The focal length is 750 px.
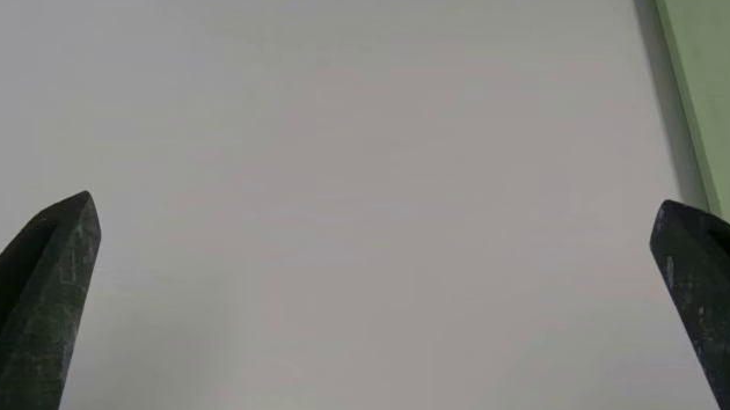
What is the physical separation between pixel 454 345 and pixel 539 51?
16.6 centimetres

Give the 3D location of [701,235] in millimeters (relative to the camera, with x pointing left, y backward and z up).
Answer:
(-50, -114, -5)

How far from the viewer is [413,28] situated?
394mm

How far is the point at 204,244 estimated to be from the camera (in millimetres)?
326

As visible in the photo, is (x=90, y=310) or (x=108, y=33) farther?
(x=108, y=33)

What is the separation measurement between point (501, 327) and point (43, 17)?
0.891 ft

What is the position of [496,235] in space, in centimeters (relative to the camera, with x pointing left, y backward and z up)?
(-5.9, -34.3, -1.4)

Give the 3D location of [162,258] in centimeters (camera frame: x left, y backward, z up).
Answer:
(8.9, -32.1, -2.4)

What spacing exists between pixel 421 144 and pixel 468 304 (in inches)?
3.23

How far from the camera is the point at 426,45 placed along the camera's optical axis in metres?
0.39

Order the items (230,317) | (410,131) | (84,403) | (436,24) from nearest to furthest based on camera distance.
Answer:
(84,403) < (230,317) < (410,131) < (436,24)

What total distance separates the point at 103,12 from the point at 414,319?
222 millimetres

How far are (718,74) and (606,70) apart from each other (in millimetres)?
56

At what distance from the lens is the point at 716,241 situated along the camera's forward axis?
11.2cm

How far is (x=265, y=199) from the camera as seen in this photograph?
340 mm

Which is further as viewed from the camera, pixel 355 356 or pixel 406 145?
pixel 406 145

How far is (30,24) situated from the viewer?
372 millimetres

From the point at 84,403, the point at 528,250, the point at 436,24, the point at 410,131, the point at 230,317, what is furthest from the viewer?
the point at 436,24

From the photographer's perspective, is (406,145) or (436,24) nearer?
(406,145)

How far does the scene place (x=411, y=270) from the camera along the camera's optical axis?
0.33 metres

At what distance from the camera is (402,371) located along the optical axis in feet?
1.01

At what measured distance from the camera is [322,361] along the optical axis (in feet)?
1.01
